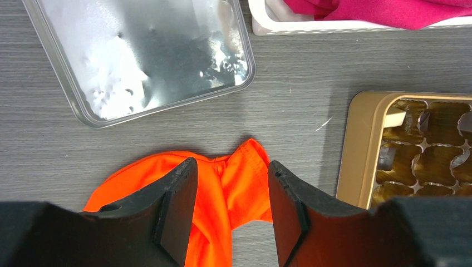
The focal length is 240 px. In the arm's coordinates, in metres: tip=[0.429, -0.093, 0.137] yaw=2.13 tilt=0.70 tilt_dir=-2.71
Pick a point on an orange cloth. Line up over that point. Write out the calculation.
Orange cloth: pixel (231, 202)
Going straight down, the gripper lands at: (223, 132)
Gap right in the image ≈ 0.009 m
Gap up in the image ≈ -0.079 m
Image right, in the arm's axes = (cos(yaw), sin(yaw)) = (cos(2.13), sin(2.13)) = (-0.531, 0.848)
Image up, in the arm's axes = (-sin(yaw), cos(yaw)) = (-0.848, -0.531)
Move = gap right × image right + gap up × image up = 0.009 × (-0.531, 0.848) + (-0.079) × (-0.848, -0.531) = (0.062, 0.050) m
Goal = tip + move = (0.429, -0.093) + (0.062, 0.050) = (0.491, -0.043) m
Length of the move = √(0.062² + 0.050²) = 0.080 m
Lined up before the move (within 0.02 m)? 0.080 ≥ 0.02, so no
